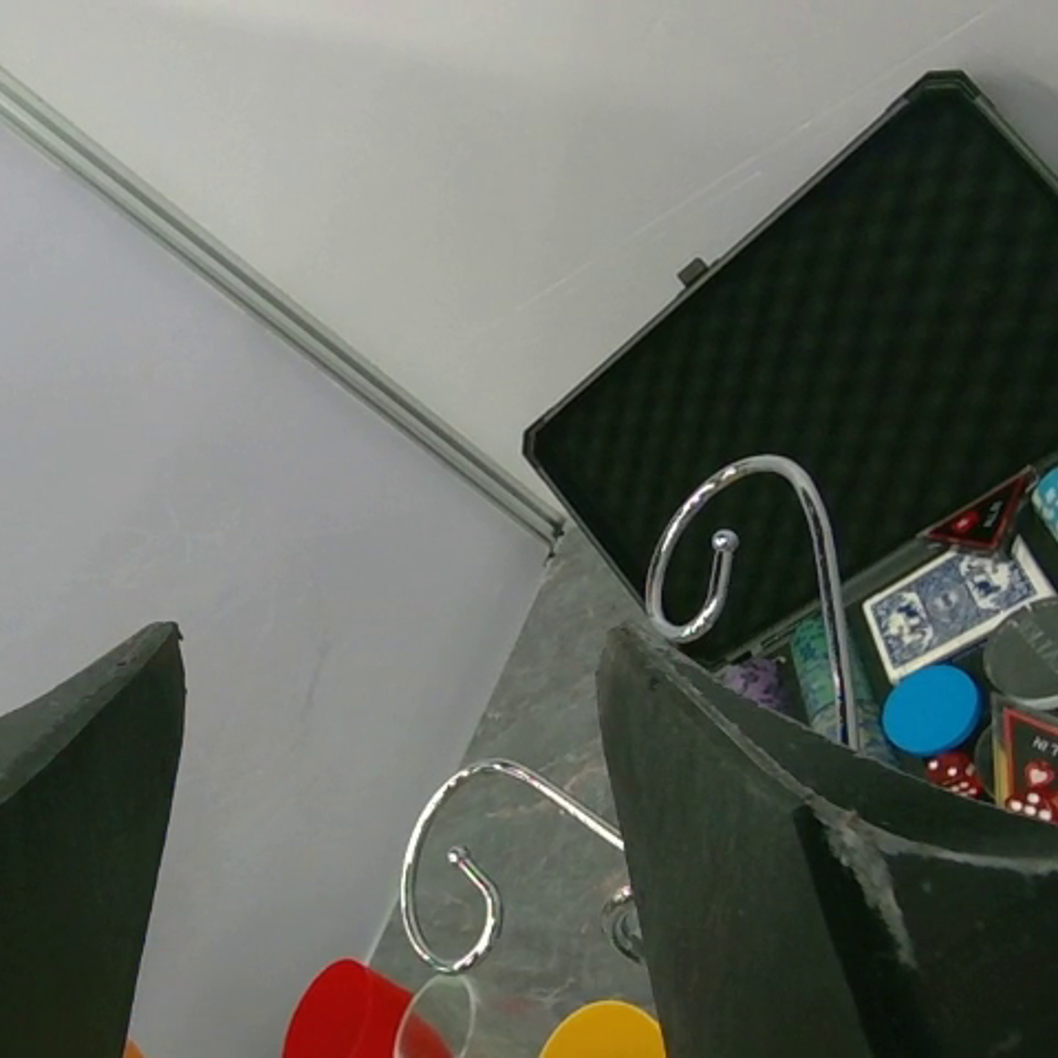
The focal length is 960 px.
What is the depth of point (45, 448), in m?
0.878
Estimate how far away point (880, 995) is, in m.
0.063
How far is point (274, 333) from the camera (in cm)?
100.3
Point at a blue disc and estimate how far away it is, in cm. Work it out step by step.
Location: (933, 710)
Endpoints: (886, 734), (977, 688)
Span in pixels = sqrt((977 - 886)^2 + (734 - 688)^2) = 102 px
Physical span: about 4.9 cm
Distance = focal length * physical span / span in pixels = 960 * 4.9 / 102 = 46.1 cm
